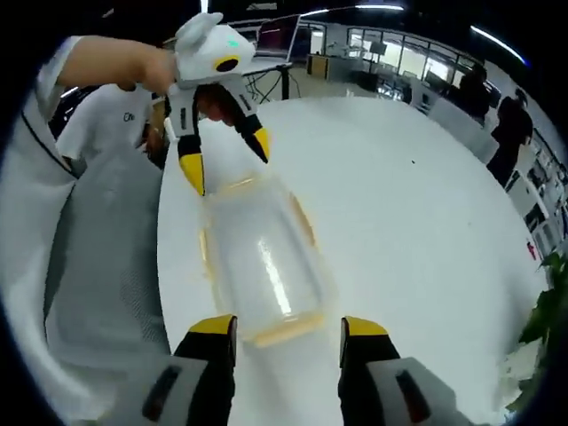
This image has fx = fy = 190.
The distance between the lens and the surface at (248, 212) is 296 mm.
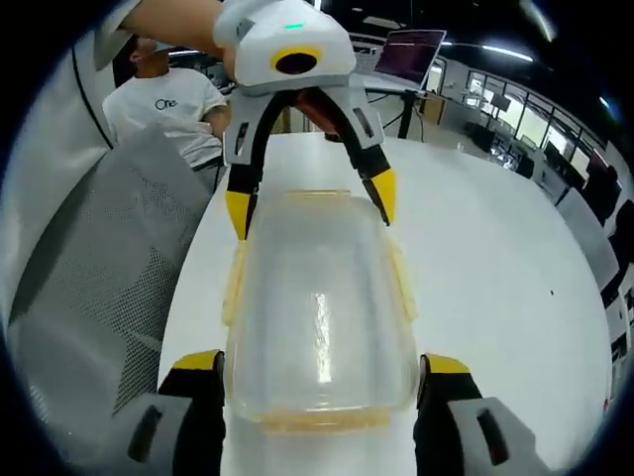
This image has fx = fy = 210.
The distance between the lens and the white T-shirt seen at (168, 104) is 455 mm.
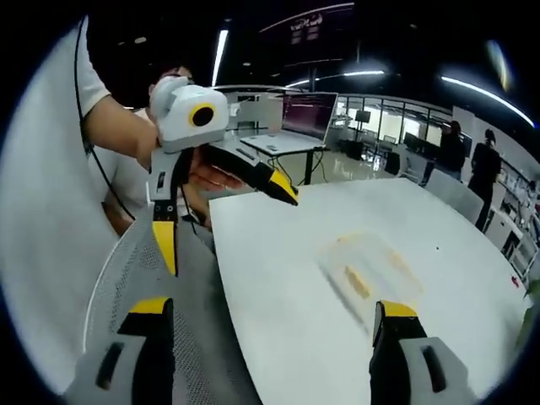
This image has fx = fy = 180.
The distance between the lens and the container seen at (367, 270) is 327 mm.
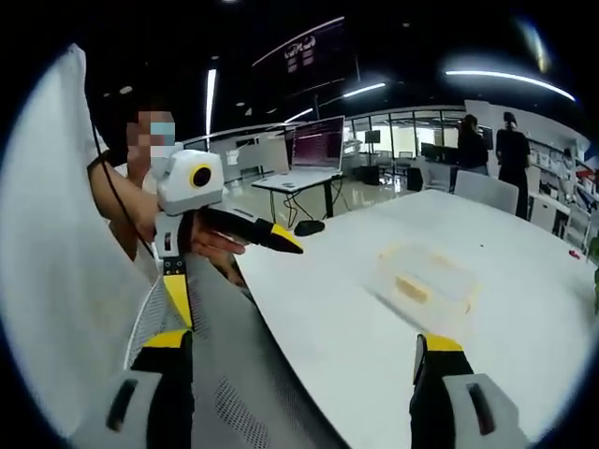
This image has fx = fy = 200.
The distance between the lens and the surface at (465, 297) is 267 mm.
